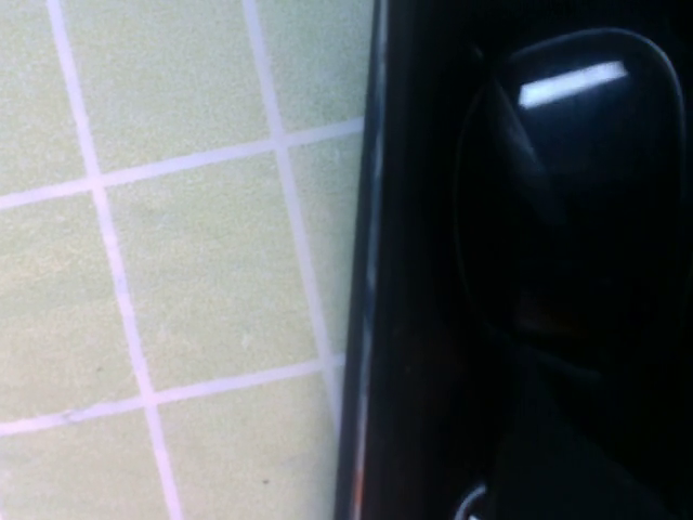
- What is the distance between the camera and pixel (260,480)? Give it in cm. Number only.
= 14.3
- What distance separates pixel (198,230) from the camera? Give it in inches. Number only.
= 5.4
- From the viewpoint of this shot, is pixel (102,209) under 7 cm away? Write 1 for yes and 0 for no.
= 0
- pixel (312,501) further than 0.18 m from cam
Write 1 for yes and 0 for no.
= 0
